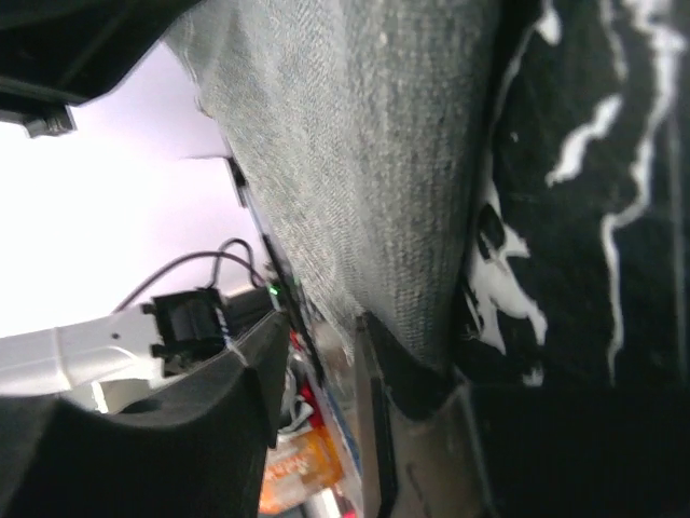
What is the distance between the camera and the point at 498,371?
a) 41mm
b) 88mm
c) 190mm
d) 407mm

b) 88mm

Distance of the point at 24,392 from the lens?
a) 1525mm
b) 395mm
c) 776mm

b) 395mm

Tell me how far into the scene the point at 112,60 sits, measured from the camera.
a) 191mm
b) 88mm
c) 413mm

a) 191mm

Camera distance of the point at 277,346?
a) 208mm
b) 42mm
c) 122mm
d) 71mm

c) 122mm

Report the depth value at the point at 386,385.
a) 145mm
b) 250mm
c) 431mm
d) 84mm

d) 84mm

Can you tell how far the point at 680,187 is from the camera?
a) 39mm
b) 20mm

a) 39mm

